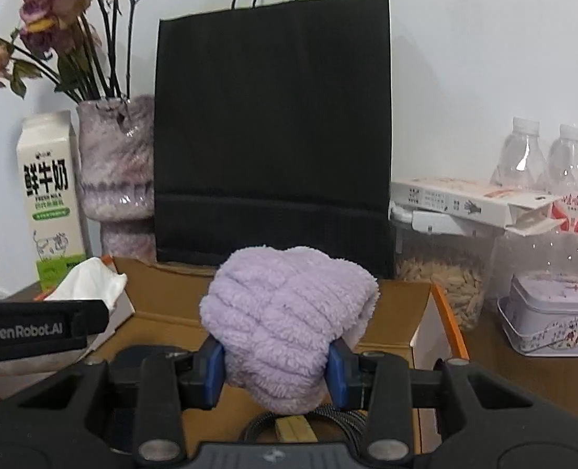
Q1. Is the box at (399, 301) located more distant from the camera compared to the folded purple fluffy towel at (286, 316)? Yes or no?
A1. yes

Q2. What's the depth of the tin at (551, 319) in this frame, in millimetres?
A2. 308 mm

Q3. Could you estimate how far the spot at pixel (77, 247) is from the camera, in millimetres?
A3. 451 mm

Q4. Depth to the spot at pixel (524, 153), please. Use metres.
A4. 0.377 m

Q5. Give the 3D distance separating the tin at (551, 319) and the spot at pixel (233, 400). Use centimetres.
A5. 30.4 cm

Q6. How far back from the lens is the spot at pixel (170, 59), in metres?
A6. 0.379 m

